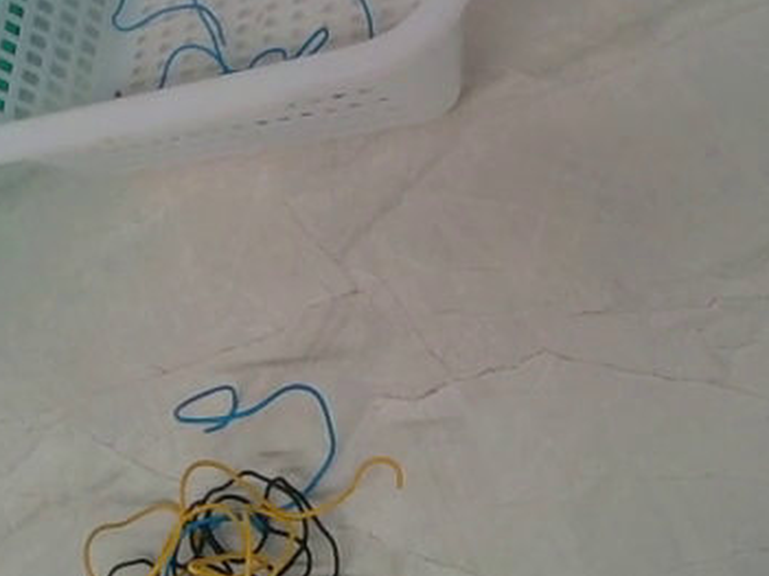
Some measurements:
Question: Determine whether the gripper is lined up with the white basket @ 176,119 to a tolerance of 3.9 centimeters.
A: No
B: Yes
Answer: A: No

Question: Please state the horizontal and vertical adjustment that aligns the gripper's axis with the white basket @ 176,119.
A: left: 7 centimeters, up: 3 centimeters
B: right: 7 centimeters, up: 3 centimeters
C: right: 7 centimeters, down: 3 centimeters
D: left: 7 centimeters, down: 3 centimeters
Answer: D: left: 7 centimeters, down: 3 centimeters

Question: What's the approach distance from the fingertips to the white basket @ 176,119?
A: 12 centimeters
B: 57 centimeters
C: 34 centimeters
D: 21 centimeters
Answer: D: 21 centimeters

